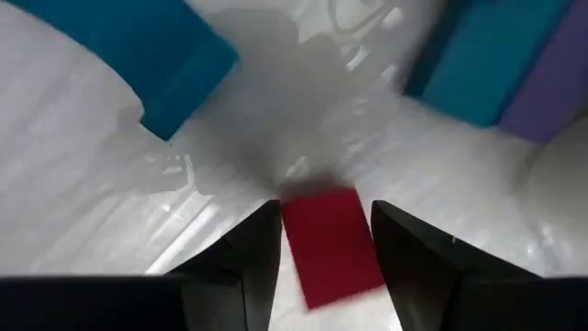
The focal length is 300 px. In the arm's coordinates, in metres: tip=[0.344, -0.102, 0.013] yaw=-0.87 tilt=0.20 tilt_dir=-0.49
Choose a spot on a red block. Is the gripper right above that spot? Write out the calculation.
Red block: at (333, 244)
Where the gripper would land: (321, 215)
Offset right in the image ≈ 0.004 m
Offset up in the image ≈ -0.008 m
Image right, in the arm's axes = (cos(yaw), sin(yaw)) = (cos(-0.87), sin(-0.87)) = (0.645, -0.764)
Image up, in the arm's axes = (-sin(yaw), cos(yaw)) = (0.764, 0.645)
Move = offset right · image right + offset up · image up = 0.004 · (0.645, -0.764) + (-0.008) · (0.764, 0.645) = (-0.004, -0.008) m
Target = tip + move = (0.344, -0.102) + (-0.004, -0.008) = (0.340, -0.110) m
Distance to move = √((-0.004)² + (-0.008)²) = 0.009 m
Lined up (within 0.02 m)? 0.009 < 0.02, so yes
